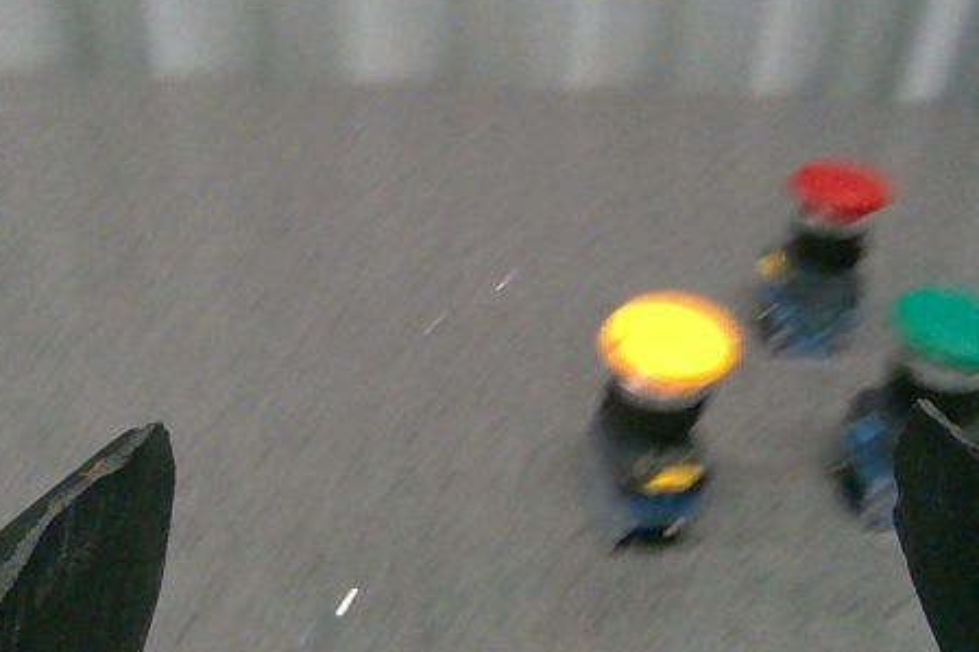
Spin the picture a full turn in its own plane. Which side of the yellow cap at <668, 345> is the red-capped button at <838, 188> on then, left or right?

Right

Where should a highlight box go to cover the yellow cap at <668, 345>, right or left?

Right

If the photo were read like a map with north at the top, which of the yellow cap at <668, 345> or the red-capped button at <838, 188> would be further south?

The yellow cap

